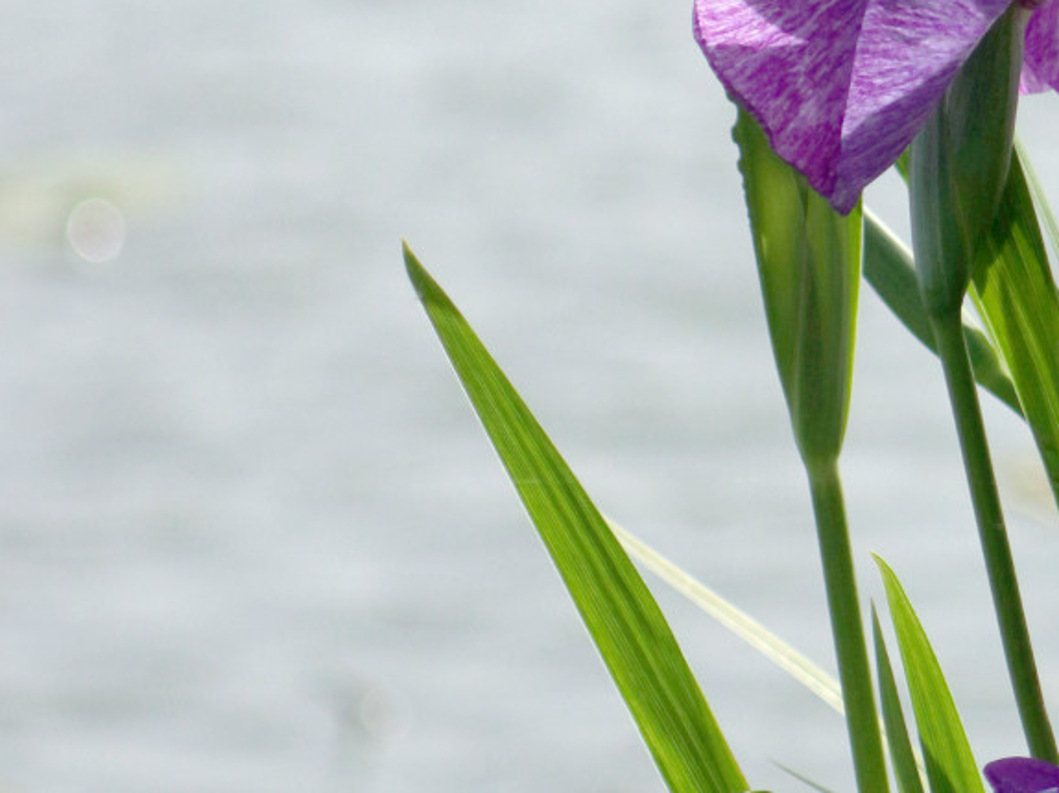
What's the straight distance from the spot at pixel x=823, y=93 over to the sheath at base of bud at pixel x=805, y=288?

4.3cm

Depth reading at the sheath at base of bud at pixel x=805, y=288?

111.1cm

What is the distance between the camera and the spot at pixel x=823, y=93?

108.8cm

